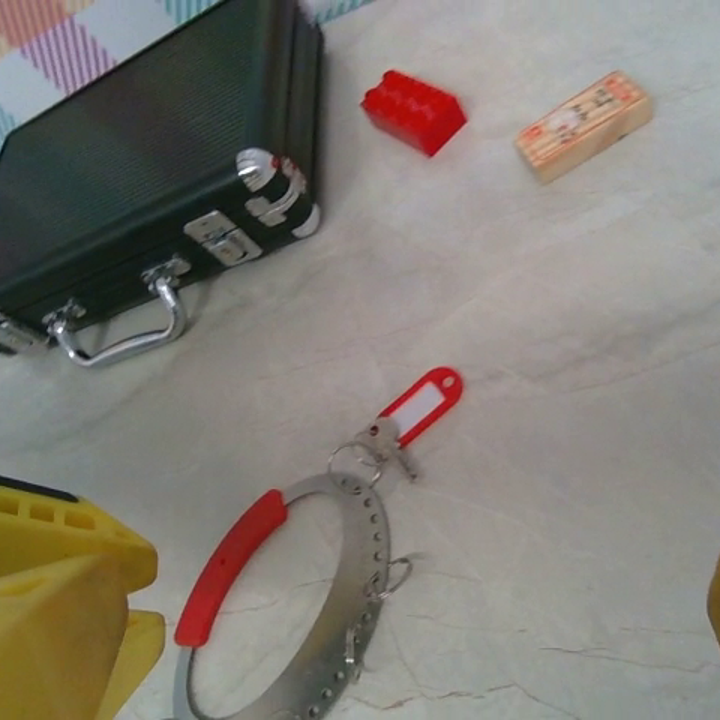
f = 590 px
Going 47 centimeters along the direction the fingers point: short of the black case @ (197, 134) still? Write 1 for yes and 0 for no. 0
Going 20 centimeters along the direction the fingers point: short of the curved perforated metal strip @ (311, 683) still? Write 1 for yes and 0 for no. 0
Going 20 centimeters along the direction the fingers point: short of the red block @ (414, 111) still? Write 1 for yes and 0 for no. 1
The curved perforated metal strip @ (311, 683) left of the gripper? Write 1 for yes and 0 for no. 1
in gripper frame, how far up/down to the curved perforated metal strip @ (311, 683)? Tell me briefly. It's 14.9 centimeters down in the gripper's frame.
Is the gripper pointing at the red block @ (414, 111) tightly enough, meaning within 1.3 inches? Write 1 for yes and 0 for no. 0
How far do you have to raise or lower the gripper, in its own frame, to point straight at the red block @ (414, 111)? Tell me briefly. You'd move 5.2 centimeters up.
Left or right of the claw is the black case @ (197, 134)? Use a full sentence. The side of the gripper that the black case @ (197, 134) is on is the left.
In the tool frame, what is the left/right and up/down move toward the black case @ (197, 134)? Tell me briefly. It's 12.7 centimeters left and 4.0 centimeters up.
